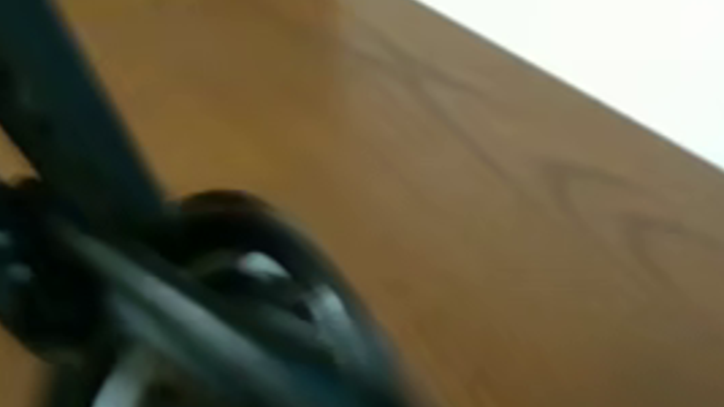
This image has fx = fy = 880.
- From this vantage point, how far off is the point at (475, 196)?
- 63.3 centimetres
- Compared with the point at (177, 180), is the point at (101, 340) farther from the camera? Reply YES or NO.
- NO
- The point at (153, 6) — depth?
- 96.7 centimetres
- What's the camera depth reading for the point at (524, 194)?
- 63.3 centimetres
- Is it more than 20 centimetres from the camera to the point at (565, 400)? Reply YES or NO.
- YES
